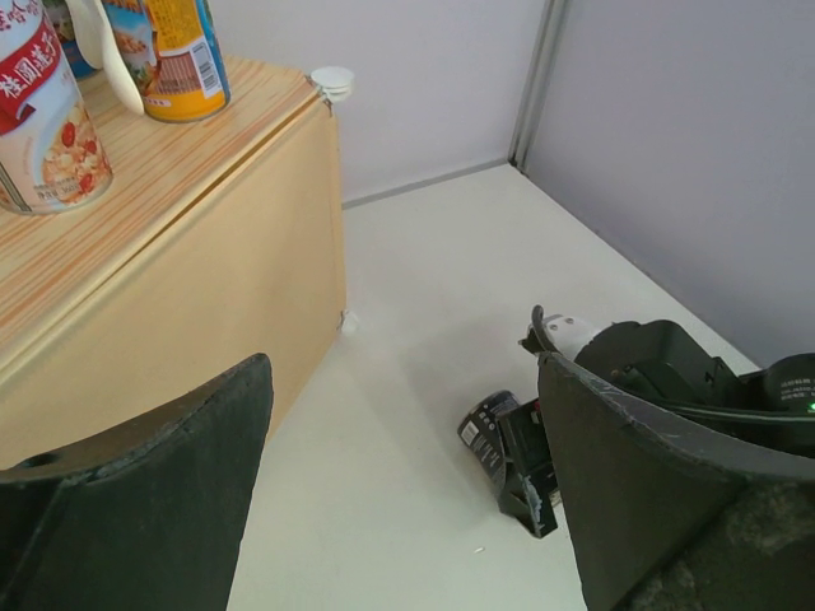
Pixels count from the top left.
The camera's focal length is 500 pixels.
Looking at the gripper, is the tall can located at (55, 168) off to its left or its right?
Left, judging by the image.
How far is it, along the gripper's heading, from the fingertips to the tall can located at (55, 168)?
About 15.2 cm.
